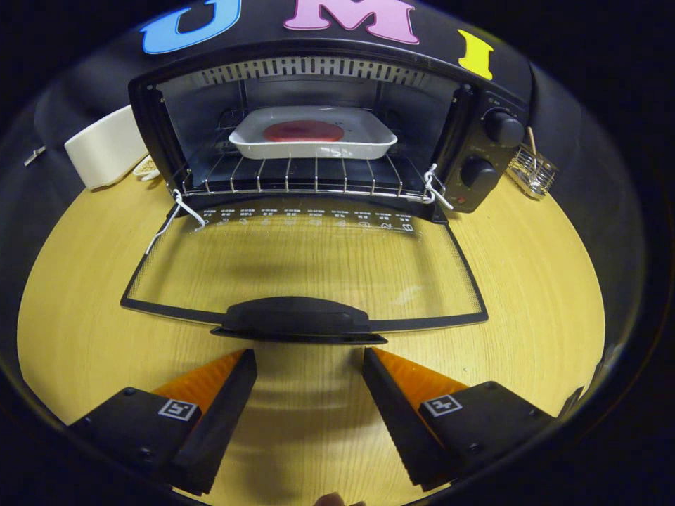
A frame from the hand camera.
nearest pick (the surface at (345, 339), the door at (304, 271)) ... the surface at (345, 339)
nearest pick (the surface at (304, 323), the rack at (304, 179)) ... the surface at (304, 323)
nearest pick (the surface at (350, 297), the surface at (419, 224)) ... the surface at (350, 297)
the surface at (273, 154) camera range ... 175 mm
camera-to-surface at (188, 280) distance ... 171 mm
